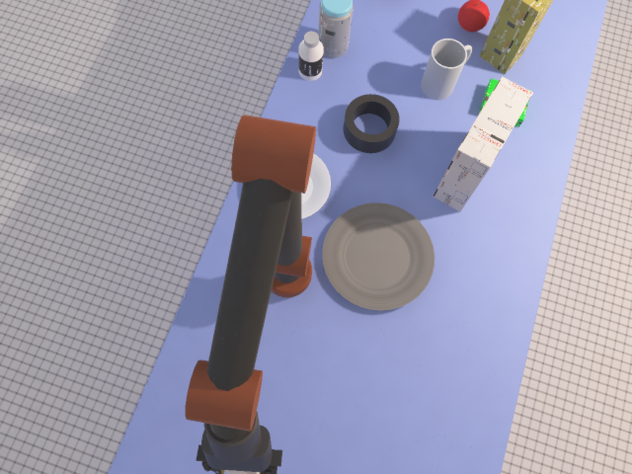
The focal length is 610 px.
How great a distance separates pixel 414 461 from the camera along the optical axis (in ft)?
3.50

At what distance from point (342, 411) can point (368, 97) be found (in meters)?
0.62

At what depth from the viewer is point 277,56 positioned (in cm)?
207.5

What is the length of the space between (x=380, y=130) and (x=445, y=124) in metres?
0.14

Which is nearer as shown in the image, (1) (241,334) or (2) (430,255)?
(1) (241,334)

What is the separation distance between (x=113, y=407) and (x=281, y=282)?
836 mm

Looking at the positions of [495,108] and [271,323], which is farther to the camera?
[271,323]

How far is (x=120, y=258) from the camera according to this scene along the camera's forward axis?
182.6 centimetres

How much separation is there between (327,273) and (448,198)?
282 millimetres

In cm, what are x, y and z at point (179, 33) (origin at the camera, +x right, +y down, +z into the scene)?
(-46.7, -69.6, 209.5)

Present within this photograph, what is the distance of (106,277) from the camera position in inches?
71.04

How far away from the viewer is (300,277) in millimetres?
1134

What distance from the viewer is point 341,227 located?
1.19 m

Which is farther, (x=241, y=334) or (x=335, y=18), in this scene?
(x=335, y=18)

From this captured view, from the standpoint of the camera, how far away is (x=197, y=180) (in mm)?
1916

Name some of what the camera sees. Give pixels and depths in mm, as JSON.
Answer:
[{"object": "mug", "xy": [439, 75], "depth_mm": 1229}, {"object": "box", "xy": [482, 143], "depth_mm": 1047}, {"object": "bottle", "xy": [310, 56], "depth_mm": 1239}]

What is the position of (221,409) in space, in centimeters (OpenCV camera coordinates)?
(-10.6, 19.4, 69.2)

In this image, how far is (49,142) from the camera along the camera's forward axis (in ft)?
6.38
